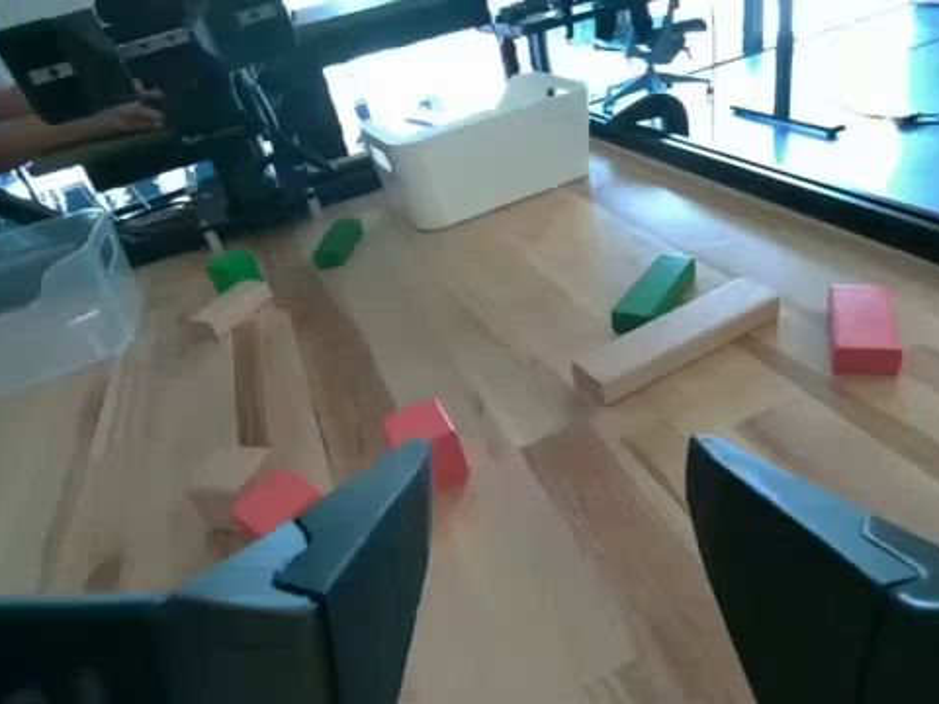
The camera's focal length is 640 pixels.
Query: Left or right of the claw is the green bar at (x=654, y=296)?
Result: right
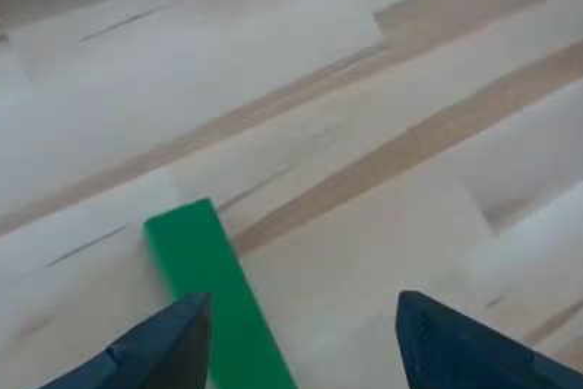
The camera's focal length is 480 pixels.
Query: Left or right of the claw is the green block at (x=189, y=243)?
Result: left
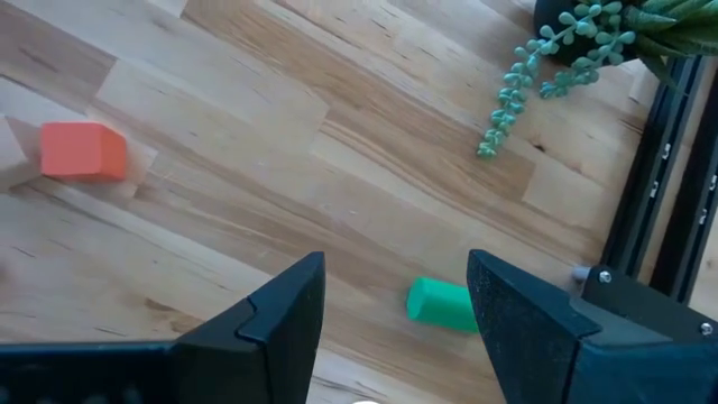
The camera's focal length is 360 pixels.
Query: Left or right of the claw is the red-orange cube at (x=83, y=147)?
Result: left
